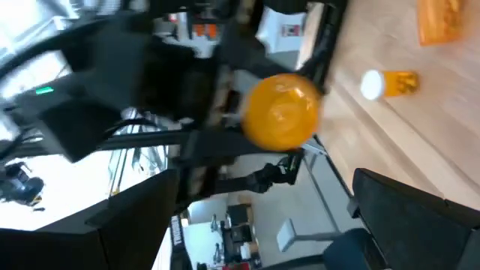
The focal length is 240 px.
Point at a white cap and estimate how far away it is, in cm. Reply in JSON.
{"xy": [372, 87], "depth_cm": 36.6}
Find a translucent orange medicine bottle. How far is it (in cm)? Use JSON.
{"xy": [439, 15], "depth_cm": 29.4}
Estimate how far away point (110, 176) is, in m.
3.800
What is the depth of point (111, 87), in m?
0.158
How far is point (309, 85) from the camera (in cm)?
12.5
